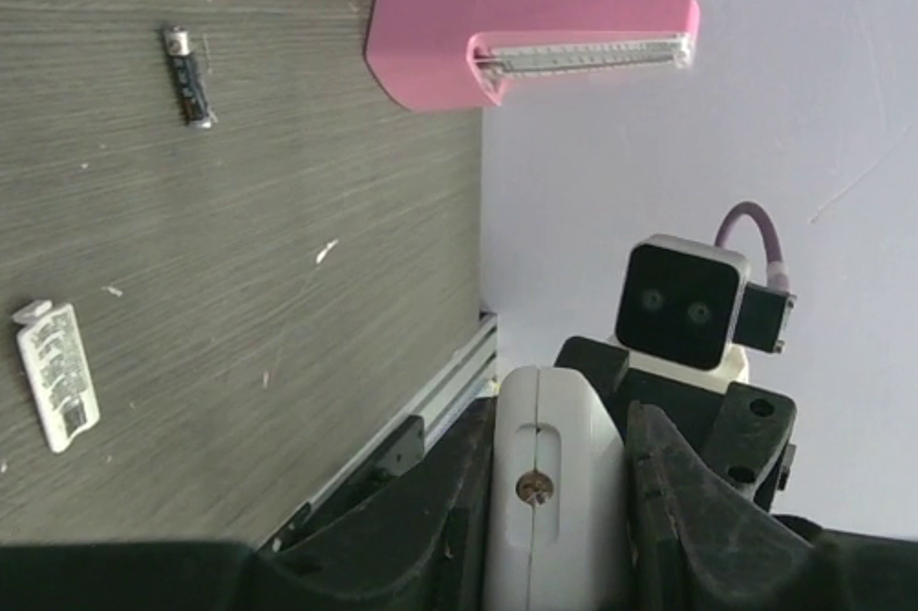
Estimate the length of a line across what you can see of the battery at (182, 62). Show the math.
True size ~ 4.3 cm
Endpoints: (171, 25), (202, 127)
Size in pixels = sqrt((202 - 171)**2 + (127 - 25)**2) = 107 px
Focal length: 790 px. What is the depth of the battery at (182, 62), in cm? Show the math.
Depth = focal length * true size / size in pixels = 790 * 4.3 / 107 = 31.7 cm
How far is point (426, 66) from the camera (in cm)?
49.7
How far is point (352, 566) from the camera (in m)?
0.070
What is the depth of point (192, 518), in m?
0.383
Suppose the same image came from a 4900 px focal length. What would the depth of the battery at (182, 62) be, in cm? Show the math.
Depth = focal length * true size / size in pixels = 4900 * 4.3 / 107 = 196.9 cm
